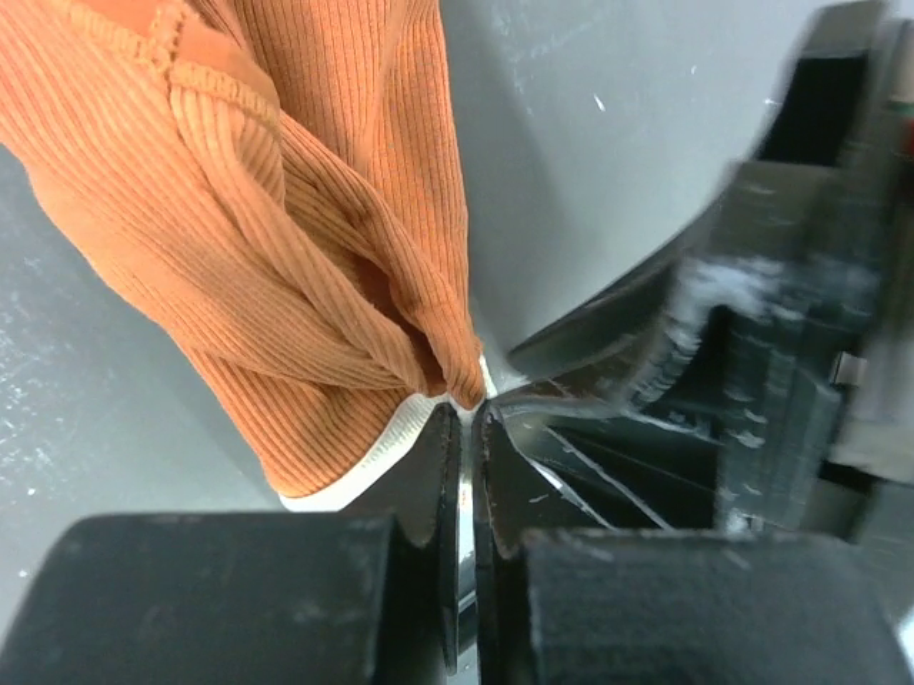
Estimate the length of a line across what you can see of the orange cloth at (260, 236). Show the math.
Actual size ≈ 8.3 cm
Endpoints: (83, 255), (466, 216)
Size in pixels = √((466 - 83)² + (255 - 216)²) = 385 px
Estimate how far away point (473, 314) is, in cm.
16.9
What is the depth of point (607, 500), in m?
0.138
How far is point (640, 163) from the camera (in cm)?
17.8
